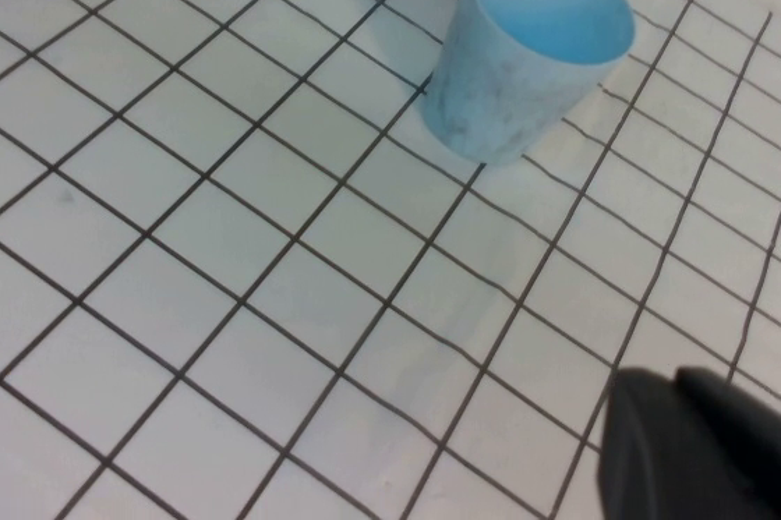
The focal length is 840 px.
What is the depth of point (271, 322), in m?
0.345
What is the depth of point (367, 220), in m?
0.386
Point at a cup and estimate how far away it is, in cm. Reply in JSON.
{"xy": [540, 28], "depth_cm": 41.2}
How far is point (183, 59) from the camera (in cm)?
40.8
